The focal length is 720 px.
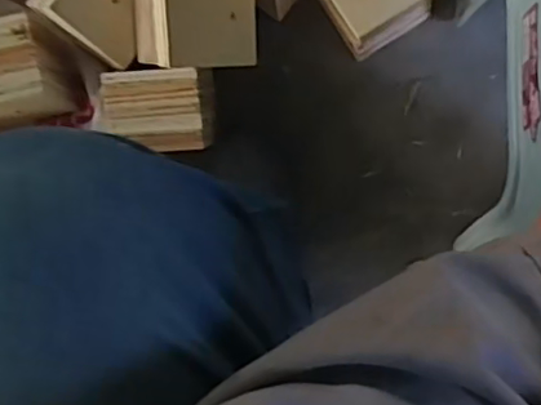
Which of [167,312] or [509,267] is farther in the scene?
[509,267]

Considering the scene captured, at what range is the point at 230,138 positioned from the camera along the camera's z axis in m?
0.801

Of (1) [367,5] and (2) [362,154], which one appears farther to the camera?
(2) [362,154]

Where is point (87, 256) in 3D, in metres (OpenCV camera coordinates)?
(-0.066, 0.020, 0.271)

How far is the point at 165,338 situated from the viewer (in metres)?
0.295

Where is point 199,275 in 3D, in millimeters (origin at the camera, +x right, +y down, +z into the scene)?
(-29, 31, 310)

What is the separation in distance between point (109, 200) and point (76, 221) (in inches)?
0.69

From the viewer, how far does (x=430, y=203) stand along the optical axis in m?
0.780

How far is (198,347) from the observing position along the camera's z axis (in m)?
0.305

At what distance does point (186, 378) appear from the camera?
301mm

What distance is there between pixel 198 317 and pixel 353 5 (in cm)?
49.7

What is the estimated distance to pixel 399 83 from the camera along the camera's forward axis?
803 millimetres

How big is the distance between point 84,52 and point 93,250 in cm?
60.7

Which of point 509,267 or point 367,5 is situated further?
point 367,5

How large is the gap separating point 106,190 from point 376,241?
52.2 centimetres

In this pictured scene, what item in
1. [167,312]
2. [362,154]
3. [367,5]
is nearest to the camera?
[167,312]

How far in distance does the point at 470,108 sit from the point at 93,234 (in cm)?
58.8

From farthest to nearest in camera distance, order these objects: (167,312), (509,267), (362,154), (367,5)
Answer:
(362,154) > (367,5) > (509,267) > (167,312)

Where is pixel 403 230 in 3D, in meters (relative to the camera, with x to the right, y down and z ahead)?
(0.146, 0.031, 0.777)

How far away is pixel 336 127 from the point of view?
813 mm

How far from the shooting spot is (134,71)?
29.96 inches

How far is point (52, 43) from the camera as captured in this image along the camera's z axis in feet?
2.672

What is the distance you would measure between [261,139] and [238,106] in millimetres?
45
